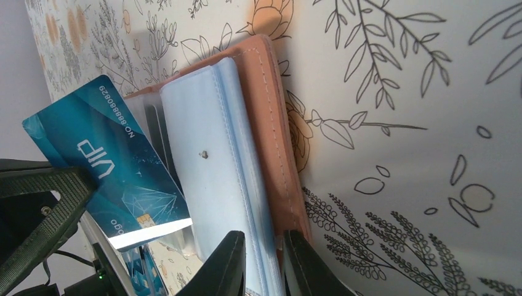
Q1. To slide the blue VIP card near column 85, row 132 away from the centre of the photo, which side of it should you push on, left or right?
A1. right

Q2. Mirror this picture across its vertical midline: is the blue VIP card near column 85, row 132 now right or left of centre?
A2. right

